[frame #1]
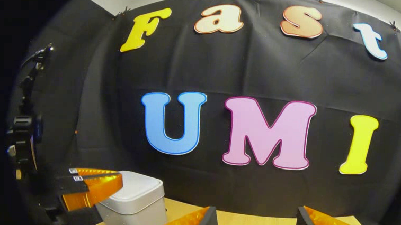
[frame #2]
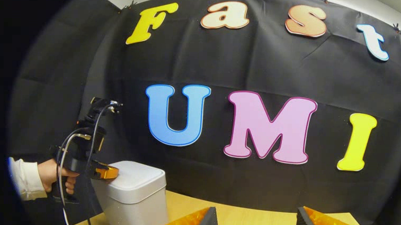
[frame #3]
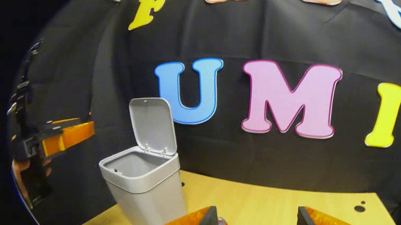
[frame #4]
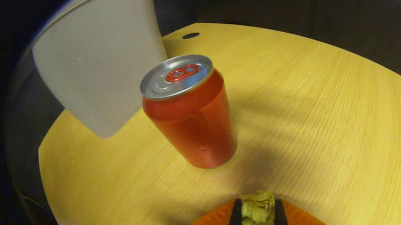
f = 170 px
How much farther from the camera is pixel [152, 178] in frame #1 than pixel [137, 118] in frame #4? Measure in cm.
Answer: 25.9 cm
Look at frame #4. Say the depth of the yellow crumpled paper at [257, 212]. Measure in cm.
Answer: 11.3 cm
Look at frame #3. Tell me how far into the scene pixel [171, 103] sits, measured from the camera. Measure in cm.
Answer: 79.2 cm
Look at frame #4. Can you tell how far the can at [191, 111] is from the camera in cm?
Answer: 11.6 cm
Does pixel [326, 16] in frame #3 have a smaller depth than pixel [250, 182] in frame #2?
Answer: yes
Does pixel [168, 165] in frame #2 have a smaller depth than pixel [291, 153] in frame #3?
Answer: no
